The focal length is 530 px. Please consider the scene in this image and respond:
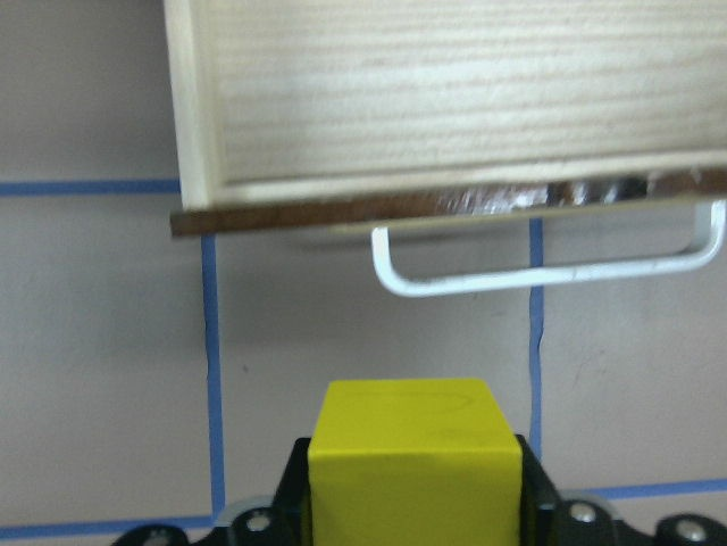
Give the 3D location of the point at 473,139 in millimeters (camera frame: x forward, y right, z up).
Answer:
(272, 54, 69)

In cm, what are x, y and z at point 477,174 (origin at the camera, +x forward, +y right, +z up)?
(26.8, 5.6, 5.0)

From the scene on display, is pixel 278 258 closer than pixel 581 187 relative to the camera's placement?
No

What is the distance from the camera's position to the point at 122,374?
0.385 metres

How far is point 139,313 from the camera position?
383 millimetres

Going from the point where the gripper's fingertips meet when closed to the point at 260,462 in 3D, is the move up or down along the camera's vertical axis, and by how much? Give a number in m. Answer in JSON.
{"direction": "down", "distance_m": 0.085}

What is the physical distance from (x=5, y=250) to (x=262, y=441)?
231 millimetres

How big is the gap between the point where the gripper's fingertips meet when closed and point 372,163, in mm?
157

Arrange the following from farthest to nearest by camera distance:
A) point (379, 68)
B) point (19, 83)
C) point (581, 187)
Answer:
point (19, 83) > point (379, 68) > point (581, 187)

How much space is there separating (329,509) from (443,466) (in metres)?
0.029

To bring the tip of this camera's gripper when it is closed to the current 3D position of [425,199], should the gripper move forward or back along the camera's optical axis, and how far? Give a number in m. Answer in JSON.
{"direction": "forward", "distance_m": 0.081}

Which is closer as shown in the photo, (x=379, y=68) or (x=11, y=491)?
(x=379, y=68)

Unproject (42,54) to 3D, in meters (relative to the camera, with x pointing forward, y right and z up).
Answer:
(0.367, -0.229, 0.153)

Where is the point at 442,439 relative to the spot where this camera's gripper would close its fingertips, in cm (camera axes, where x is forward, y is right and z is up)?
(-3.1, 0.6, 1.7)

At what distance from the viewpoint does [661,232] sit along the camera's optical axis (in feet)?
1.338

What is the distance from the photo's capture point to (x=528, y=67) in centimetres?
27.3

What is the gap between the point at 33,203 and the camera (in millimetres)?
373

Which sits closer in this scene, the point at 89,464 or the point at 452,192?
the point at 452,192

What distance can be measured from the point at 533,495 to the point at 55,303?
369 mm

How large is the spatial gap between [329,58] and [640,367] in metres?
0.332

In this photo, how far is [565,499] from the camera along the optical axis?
4.59 inches

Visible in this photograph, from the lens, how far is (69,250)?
1.236ft

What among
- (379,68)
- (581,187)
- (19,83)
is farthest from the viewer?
(19,83)

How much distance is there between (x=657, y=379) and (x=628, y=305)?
0.064 metres

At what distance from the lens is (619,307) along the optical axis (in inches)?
16.14

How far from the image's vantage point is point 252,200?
243mm

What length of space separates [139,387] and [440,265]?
24.1cm
